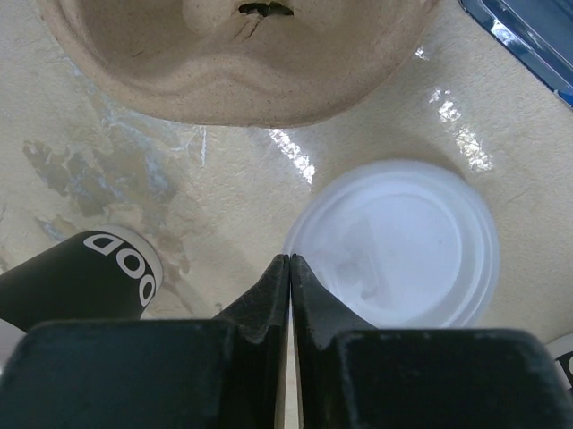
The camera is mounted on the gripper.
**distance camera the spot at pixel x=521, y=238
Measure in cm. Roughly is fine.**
18

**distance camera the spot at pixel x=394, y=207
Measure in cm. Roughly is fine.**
17

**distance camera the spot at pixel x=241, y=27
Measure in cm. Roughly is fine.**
11

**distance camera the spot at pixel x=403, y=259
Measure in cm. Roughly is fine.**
18

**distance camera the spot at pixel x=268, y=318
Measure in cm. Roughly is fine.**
8

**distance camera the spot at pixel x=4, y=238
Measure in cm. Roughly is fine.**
26

